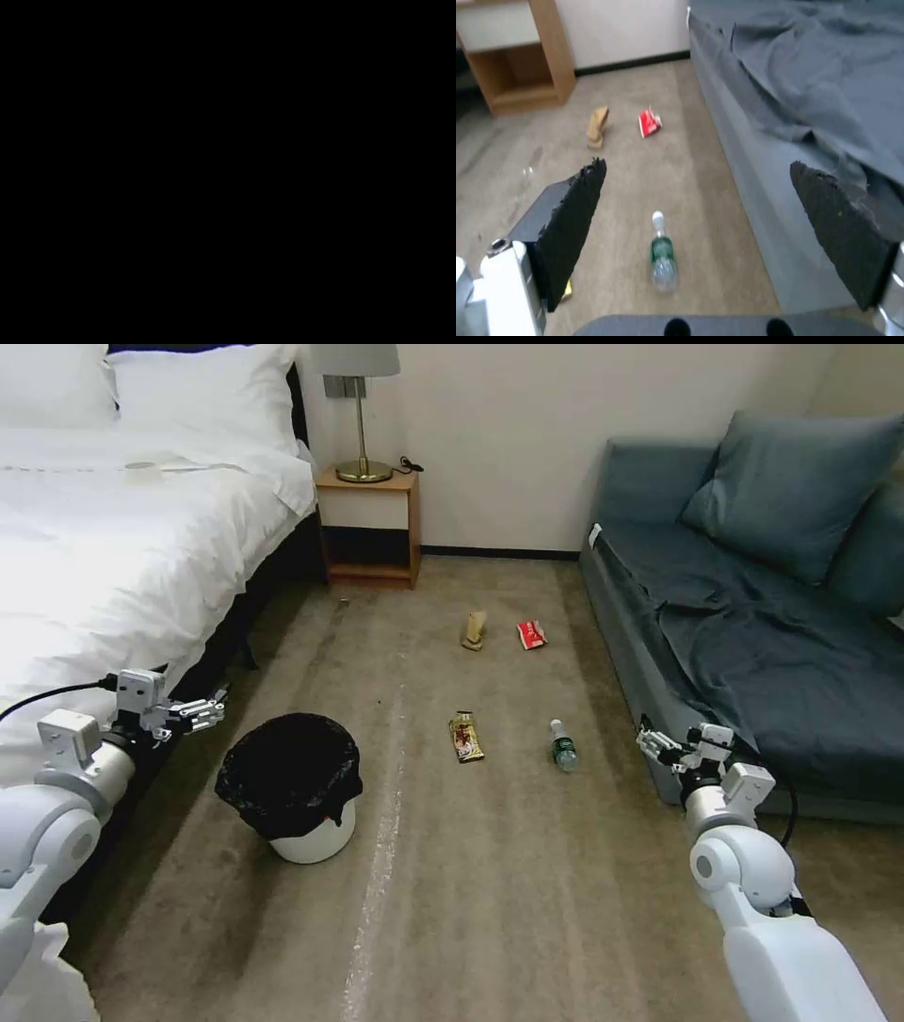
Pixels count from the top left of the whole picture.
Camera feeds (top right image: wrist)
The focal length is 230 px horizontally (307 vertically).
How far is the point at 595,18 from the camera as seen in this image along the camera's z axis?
1.513 metres

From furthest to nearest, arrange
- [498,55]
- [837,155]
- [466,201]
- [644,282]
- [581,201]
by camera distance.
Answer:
[498,55], [466,201], [644,282], [837,155], [581,201]

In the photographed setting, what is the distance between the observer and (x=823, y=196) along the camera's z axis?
9.9 cm

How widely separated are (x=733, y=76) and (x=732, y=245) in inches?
13.28

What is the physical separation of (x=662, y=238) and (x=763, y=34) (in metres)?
0.497

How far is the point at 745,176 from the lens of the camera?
0.619m

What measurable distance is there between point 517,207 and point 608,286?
1.545 ft

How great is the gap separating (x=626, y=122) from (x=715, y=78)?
0.560 metres

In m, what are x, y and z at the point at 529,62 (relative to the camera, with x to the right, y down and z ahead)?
(-1.010, -0.543, 1.507)

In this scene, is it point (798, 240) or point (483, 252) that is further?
point (483, 252)

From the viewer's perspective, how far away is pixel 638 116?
1174 millimetres

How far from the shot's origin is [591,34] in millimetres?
1552

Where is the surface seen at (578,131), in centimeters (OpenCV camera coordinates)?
(-50.4, -14.2, 112.1)

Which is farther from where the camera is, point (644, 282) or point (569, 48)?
point (569, 48)

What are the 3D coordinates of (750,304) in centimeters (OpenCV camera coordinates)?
(15.8, 22.8, 50.9)

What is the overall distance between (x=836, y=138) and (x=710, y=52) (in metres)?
0.562

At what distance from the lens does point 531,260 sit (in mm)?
64

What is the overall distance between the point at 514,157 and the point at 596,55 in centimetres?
85.2

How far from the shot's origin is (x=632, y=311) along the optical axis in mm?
524

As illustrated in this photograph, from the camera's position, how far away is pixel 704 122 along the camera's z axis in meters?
1.067

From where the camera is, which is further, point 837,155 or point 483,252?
point 483,252

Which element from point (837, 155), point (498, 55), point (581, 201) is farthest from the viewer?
point (498, 55)

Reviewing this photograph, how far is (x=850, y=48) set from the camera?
57.0 centimetres
